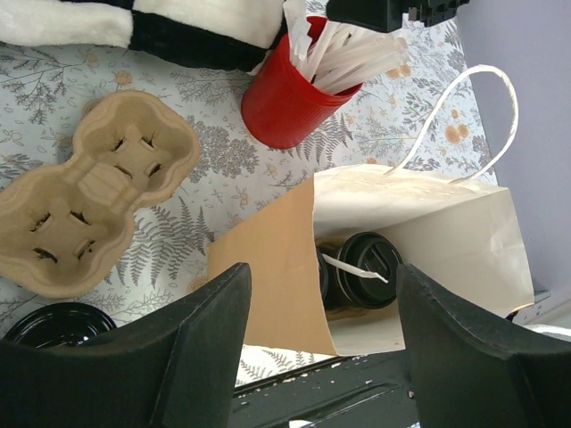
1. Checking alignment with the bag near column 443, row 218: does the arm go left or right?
right
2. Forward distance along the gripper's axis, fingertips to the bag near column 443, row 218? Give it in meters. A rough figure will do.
0.19m
